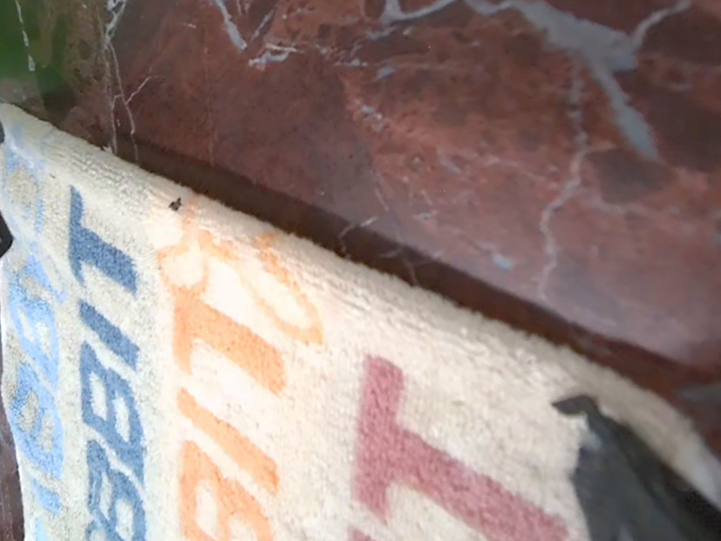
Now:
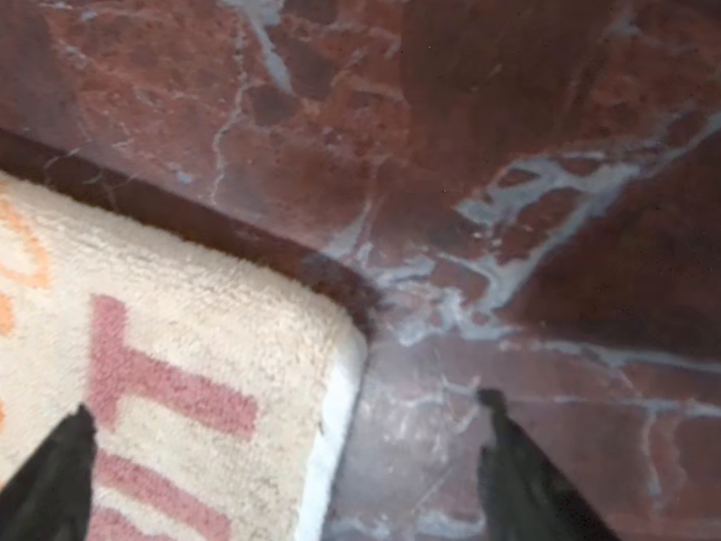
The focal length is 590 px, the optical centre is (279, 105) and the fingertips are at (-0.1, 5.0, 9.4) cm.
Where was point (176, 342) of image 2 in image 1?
[460, 428]
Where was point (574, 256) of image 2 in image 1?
out of view
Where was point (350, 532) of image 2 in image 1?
out of view
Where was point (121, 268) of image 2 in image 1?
[391, 334]
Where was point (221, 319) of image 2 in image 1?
[521, 405]
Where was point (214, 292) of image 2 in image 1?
[504, 375]
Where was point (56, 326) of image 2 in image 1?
[325, 389]
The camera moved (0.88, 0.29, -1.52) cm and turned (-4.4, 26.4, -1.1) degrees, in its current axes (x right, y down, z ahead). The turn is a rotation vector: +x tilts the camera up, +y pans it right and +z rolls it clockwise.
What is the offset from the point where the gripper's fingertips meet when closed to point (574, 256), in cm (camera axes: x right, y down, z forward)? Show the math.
In image 1: out of view, so can't triangulate
Estimated depth ≈ 10.5 cm
Right of the camera ≈ 5.3 cm
Down from the camera ≈ 2.5 cm
Offset = (right, down, depth) - fingertips = (5.3, 2.5, 10.5) - (-0.1, 5.0, 9.4) = (5.4, -2.5, 1.1) cm
Between the fingers? no
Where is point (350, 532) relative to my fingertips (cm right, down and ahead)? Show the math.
In image 1: out of view, so can't triangulate
Estimated depth ≈ 13.2 cm
Right of the camera ≈ 1.6 cm
Down from the camera ≈ 8.9 cm
Offset = (right, down, depth) - fingertips = (1.6, 8.9, 13.2) - (-0.1, 5.0, 9.4) = (1.7, 3.9, 3.8) cm
Between the fingers? no
